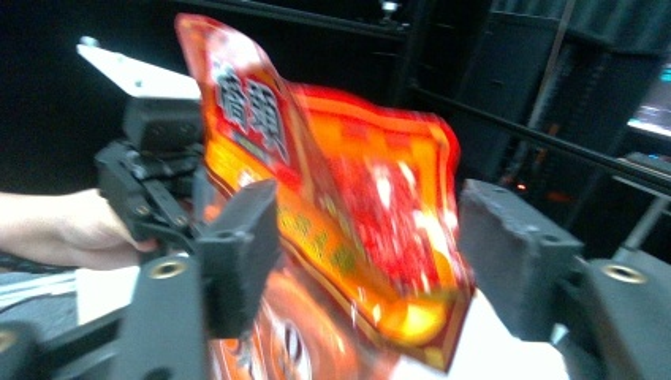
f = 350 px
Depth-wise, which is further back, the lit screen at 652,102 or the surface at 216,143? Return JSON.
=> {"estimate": "lit screen at 652,102"}
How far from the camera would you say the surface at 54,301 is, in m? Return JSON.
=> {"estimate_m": 1.144}
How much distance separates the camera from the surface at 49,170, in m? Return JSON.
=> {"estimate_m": 1.035}
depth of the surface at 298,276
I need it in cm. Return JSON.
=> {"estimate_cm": 16.4}
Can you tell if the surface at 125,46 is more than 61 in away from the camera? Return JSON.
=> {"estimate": false}
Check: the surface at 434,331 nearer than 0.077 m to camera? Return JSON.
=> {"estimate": false}
